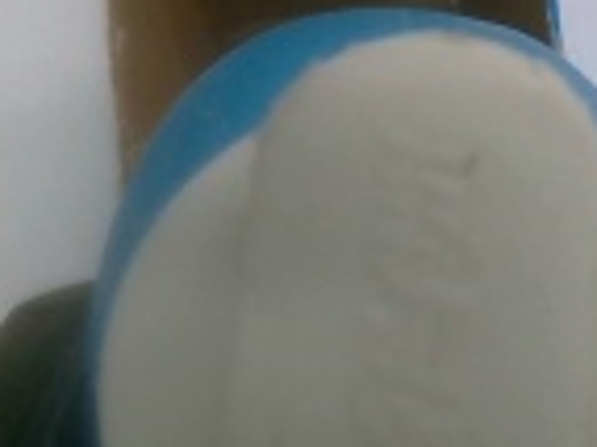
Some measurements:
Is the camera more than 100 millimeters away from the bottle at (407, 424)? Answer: No.
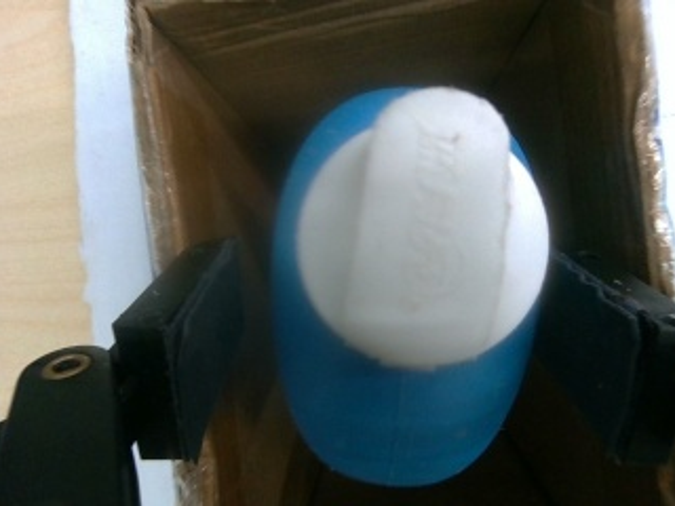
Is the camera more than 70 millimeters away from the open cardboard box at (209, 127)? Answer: Yes.
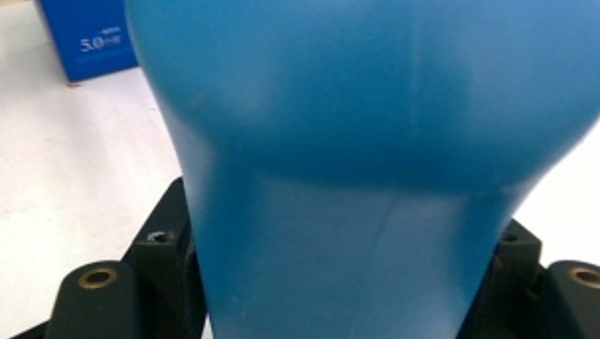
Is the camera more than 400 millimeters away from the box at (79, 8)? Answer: No.
